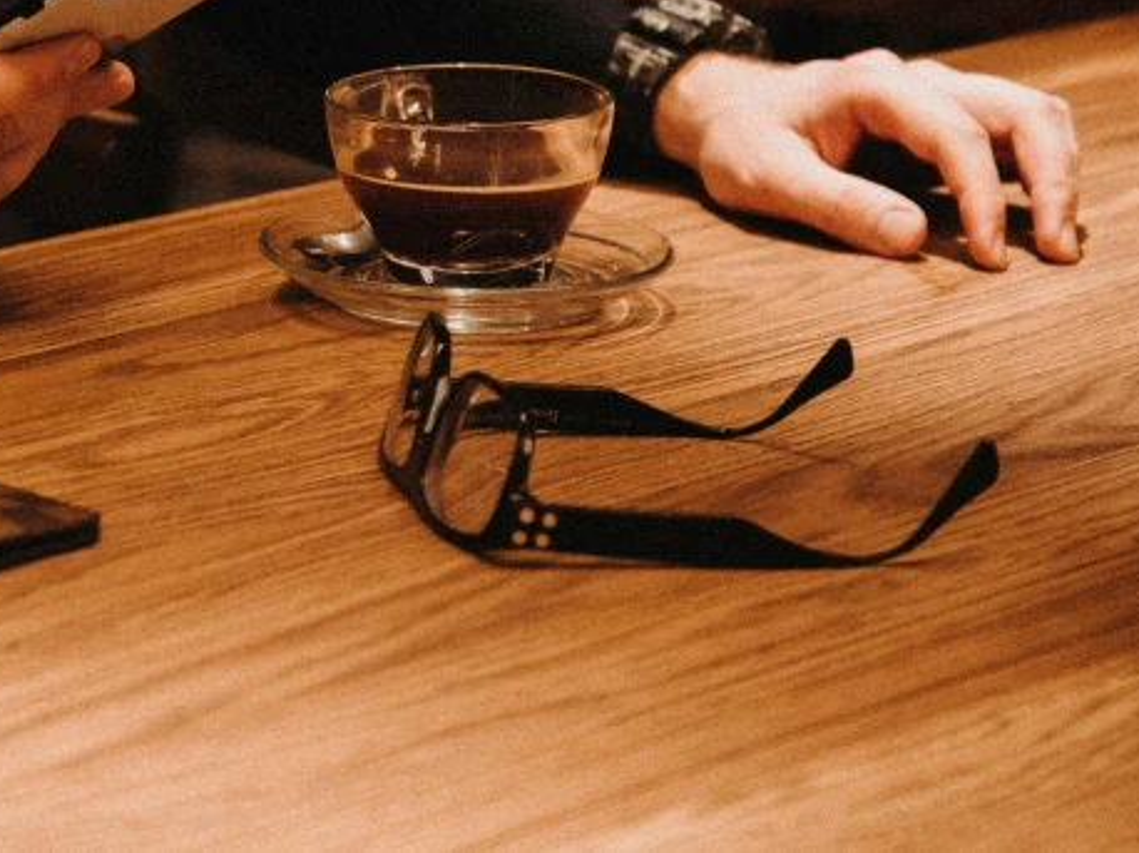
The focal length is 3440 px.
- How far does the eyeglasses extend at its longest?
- It's 15.6 centimetres long.
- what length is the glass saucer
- It's 11.7 centimetres long.
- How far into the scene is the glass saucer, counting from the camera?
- The glass saucer sits about 106.4 centimetres away.
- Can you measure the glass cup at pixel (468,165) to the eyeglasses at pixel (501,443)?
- I'd say 12.9 centimetres.
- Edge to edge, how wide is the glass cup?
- I'd say 8.2 centimetres.
